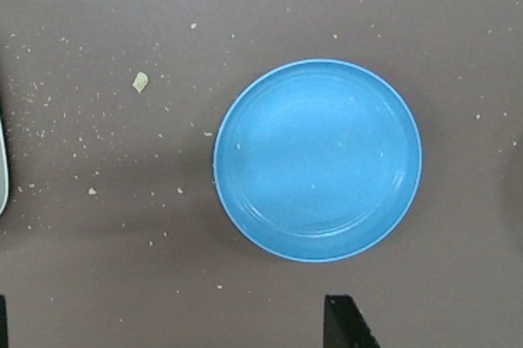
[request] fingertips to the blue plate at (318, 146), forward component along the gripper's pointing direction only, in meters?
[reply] Around 0.367 meters to go.
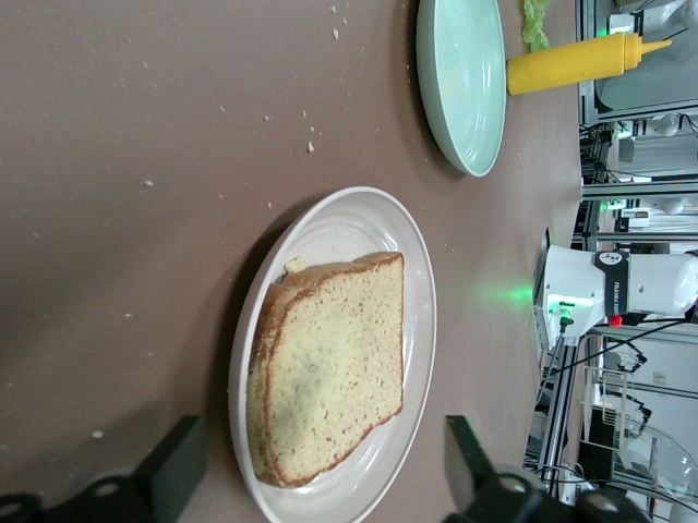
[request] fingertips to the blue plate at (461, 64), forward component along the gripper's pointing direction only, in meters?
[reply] Around 0.271 meters to go.
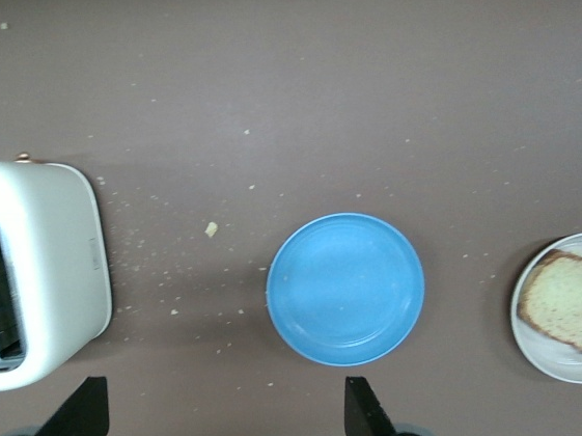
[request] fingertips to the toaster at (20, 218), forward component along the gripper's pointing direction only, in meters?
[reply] Around 0.207 meters to go.
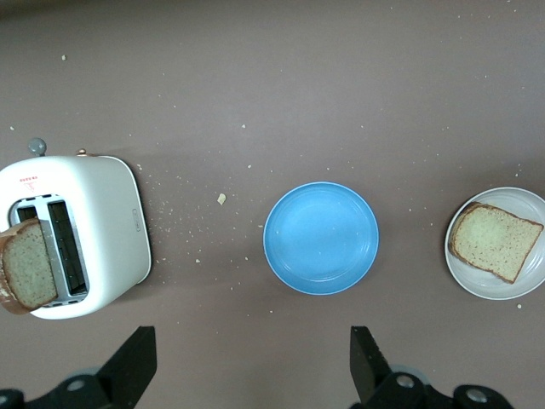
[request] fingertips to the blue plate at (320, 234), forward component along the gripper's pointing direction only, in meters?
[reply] Around 0.422 meters to go.
